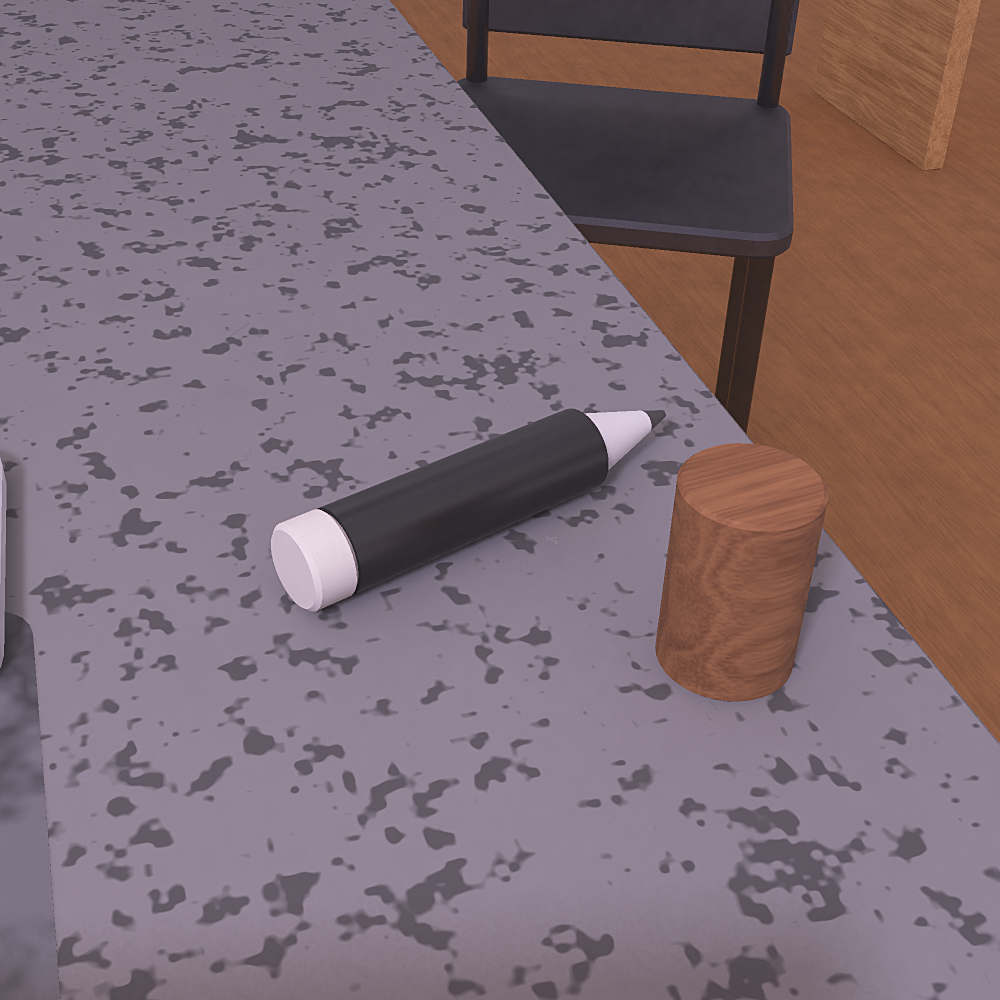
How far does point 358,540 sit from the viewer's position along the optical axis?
0.27 m

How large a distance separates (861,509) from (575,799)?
1709mm

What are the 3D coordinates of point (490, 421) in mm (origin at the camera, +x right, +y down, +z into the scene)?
(-2, -18, 330)

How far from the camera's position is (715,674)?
253mm

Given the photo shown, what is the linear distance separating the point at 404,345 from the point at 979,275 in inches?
90.40

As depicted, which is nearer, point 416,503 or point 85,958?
point 85,958

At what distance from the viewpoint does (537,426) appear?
29.6 centimetres

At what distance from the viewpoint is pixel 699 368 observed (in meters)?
2.17

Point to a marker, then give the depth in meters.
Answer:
[449,503], 0.278 meters

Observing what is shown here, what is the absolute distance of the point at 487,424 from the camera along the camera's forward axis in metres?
0.33

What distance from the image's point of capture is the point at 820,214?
2642 millimetres

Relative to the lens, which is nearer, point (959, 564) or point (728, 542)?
point (728, 542)

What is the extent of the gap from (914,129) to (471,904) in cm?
285.4

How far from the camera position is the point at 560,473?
0.29 meters

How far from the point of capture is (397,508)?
273mm

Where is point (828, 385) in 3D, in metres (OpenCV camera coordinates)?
(0.500, -0.174, 2.137)

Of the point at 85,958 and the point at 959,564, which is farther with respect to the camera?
the point at 959,564

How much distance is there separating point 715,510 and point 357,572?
7.2 cm
